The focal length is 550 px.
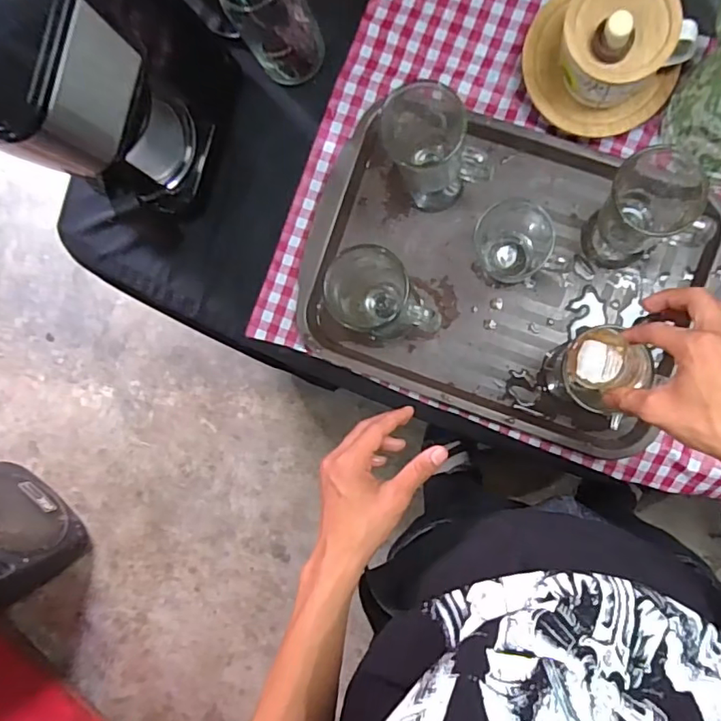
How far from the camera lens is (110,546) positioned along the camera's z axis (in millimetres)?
1391

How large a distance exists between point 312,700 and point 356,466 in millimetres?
166

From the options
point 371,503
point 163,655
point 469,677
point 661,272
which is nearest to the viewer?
point 469,677

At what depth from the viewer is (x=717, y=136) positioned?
0.474 meters

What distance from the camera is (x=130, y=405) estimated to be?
4.588 ft

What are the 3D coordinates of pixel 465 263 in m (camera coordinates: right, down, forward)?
(0.122, -0.105, 0.600)

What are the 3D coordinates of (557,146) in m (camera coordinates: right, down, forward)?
(0.213, -0.224, 0.568)

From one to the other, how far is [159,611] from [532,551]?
4.044ft

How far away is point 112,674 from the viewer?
1.364m

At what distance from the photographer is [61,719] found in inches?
47.52

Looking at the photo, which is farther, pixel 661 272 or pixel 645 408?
pixel 661 272

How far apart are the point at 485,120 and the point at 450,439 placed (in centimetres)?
78.5

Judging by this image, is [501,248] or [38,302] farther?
[38,302]

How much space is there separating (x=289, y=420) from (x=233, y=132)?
0.799 m

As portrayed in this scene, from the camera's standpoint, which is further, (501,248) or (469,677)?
(501,248)

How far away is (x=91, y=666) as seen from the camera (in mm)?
1380

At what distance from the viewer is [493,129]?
582 millimetres

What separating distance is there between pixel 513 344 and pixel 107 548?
1210mm

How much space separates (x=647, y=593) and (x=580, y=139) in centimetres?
45.6

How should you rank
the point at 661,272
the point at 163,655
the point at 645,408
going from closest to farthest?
the point at 645,408 → the point at 661,272 → the point at 163,655

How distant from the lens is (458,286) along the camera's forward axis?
1.978ft

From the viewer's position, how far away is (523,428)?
57.5 centimetres

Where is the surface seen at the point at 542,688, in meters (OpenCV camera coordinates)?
(0.095, 0.169, 0.263)
